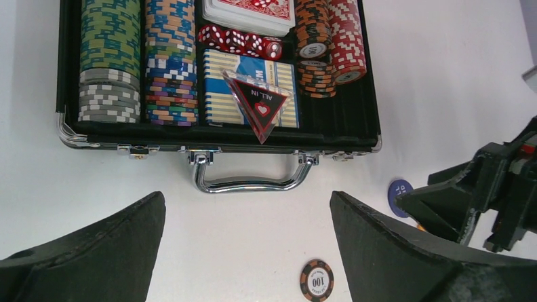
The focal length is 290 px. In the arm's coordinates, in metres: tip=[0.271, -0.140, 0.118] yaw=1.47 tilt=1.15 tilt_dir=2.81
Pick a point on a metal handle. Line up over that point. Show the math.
Metal handle: pixel (232, 184)
Spot straight below the gripper: (190, 210)
Gap right in the picture ≈ 0.035 m
Gap up in the picture ≈ 0.022 m
Picture right, in the arm's axes = (cos(yaw), sin(yaw)) = (cos(1.47), sin(1.47)) = (0.101, 0.995)
Picture up, in the arm's axes = (-sin(yaw), cos(yaw)) = (-0.995, 0.101)
Move = gap right × picture right + gap up × picture up = 0.035 × (0.101, 0.995) + 0.022 × (-0.995, 0.101) = (-0.018, 0.037) m
Target = tip + move = (0.271, -0.140) + (-0.018, 0.037) = (0.253, -0.103) m
Distance to move = √((-0.018)² + 0.037²) = 0.041 m
Lined up already (within 0.02 m)? 0.041 ≥ 0.02, so no
